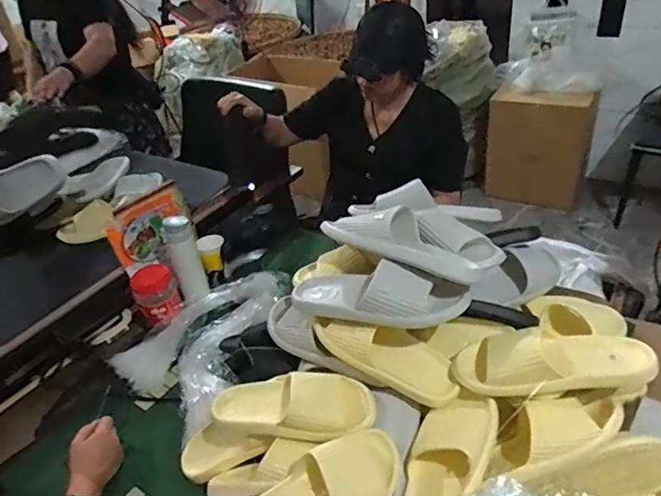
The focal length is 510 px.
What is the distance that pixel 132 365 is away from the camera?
102.9cm

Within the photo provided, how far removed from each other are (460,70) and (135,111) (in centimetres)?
136.4

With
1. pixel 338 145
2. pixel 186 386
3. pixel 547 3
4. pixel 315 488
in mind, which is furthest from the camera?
pixel 547 3

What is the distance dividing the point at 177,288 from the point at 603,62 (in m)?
1.980

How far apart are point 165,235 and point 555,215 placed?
167.7 cm

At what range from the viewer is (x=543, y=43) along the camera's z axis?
6.891 feet

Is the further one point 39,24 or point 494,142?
point 494,142

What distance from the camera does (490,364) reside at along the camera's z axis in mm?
710

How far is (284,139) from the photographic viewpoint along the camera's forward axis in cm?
151.1

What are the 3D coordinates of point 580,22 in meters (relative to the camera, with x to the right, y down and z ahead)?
(1.021, -0.922, 2.074)

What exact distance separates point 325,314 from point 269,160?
0.832 meters

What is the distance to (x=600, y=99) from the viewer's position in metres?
2.178

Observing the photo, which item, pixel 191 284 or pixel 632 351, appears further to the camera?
pixel 191 284

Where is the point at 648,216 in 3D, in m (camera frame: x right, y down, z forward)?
(1.248, -0.123, 1.988)

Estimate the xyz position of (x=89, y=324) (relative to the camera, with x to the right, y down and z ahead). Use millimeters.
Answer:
(-501, 159, 1069)

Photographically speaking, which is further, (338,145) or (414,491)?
(338,145)

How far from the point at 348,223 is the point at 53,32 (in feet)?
4.351

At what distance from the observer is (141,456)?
2.815ft

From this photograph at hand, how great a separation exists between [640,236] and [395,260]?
164.9 cm

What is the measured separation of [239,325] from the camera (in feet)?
3.395

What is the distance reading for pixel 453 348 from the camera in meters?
0.812

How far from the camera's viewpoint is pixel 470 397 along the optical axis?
73.1 cm

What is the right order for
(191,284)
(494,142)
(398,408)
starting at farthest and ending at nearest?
(494,142)
(191,284)
(398,408)
